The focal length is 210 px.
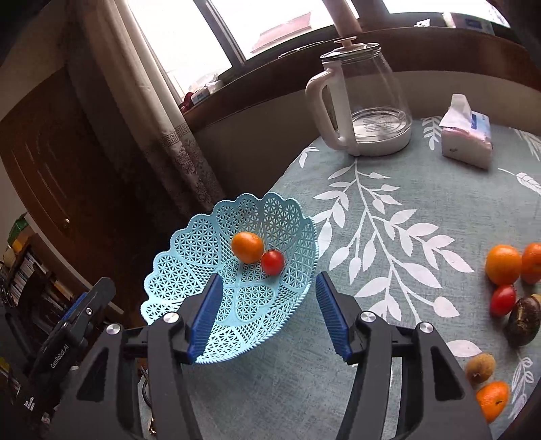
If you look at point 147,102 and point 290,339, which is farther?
point 147,102

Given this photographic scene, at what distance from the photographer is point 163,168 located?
90.6 cm

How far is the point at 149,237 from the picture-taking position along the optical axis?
1517mm

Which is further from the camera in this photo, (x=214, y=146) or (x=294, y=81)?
(x=214, y=146)

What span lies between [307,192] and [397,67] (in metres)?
0.406

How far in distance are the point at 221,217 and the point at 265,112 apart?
48.4 centimetres

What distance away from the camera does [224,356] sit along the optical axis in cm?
13.0

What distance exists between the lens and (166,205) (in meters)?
1.229

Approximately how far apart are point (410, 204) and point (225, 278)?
248 mm

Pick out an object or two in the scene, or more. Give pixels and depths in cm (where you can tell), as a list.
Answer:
- dark fruit (522, 320)
- leaf-patterned tablecloth (388, 237): 19.9 cm
- small brown fruit (479, 367)
- small red tomato (272, 262): 21.7 cm
- tissue pack (468, 135)
- light blue lattice basket (189, 257): 27.7 cm

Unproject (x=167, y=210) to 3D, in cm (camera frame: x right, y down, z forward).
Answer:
(-67.4, -8.8, 125.9)

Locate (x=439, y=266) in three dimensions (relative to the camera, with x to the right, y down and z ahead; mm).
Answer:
(165, 41, 148)

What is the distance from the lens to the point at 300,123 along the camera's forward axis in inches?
22.98

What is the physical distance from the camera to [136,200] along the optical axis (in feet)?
4.289

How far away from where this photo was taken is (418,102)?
34.3 cm

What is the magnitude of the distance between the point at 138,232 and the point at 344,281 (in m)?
1.675

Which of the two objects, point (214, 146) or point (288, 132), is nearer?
point (288, 132)

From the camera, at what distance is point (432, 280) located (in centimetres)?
14.5
